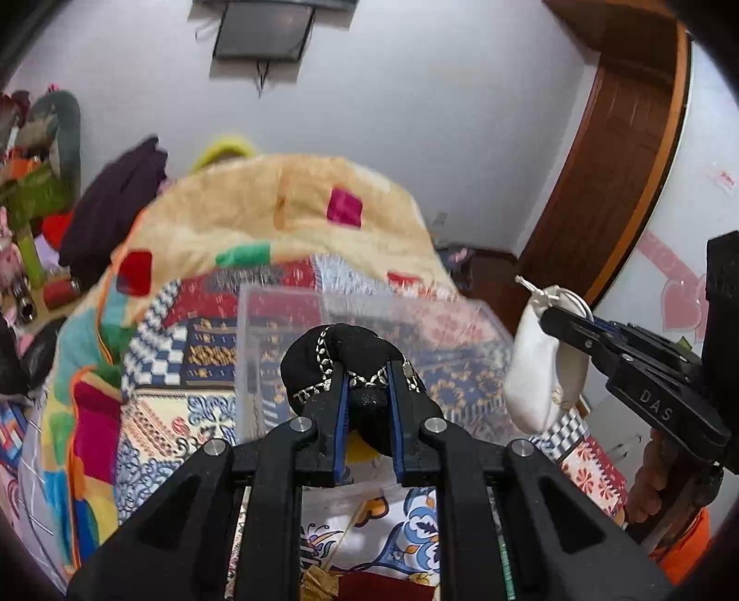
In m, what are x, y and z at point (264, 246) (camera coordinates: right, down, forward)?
(-0.175, -0.086, 0.444)

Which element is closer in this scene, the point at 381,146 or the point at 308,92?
the point at 308,92

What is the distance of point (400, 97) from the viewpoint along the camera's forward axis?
3.843 feet

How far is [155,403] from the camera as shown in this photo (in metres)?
0.172

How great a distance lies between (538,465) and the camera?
2.13 inches

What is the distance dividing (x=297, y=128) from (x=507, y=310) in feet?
5.172

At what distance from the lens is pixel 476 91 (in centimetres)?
120.8

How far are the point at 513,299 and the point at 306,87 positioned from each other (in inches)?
69.78

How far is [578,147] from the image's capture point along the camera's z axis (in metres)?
1.441

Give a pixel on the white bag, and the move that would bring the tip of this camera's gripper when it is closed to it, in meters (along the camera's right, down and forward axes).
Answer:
[530,364], offset (0.092, 0.003, 0.010)

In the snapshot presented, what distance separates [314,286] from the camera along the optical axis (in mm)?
384

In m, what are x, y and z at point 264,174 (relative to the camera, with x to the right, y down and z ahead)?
(-0.231, -0.271, 0.551)

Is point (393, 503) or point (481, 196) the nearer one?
point (393, 503)

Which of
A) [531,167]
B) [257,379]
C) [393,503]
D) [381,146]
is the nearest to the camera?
[393,503]

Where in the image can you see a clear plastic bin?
(287, 323)

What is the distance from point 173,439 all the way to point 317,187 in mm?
559

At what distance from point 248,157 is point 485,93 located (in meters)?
1.350

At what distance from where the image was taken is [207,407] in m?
0.192

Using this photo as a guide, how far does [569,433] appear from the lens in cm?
27.9
